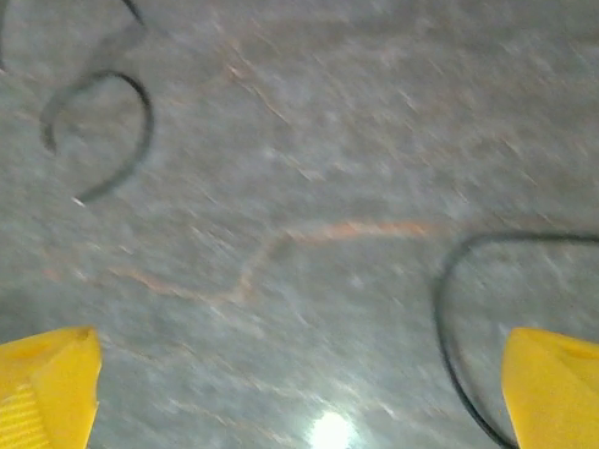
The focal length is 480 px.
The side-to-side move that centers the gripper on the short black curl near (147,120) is 9.2 cm to the left.
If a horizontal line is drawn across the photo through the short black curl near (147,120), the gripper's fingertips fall below it.
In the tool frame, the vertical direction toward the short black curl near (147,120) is down.
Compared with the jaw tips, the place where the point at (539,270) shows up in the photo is higher.
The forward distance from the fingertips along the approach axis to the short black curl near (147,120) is 20.1 cm.
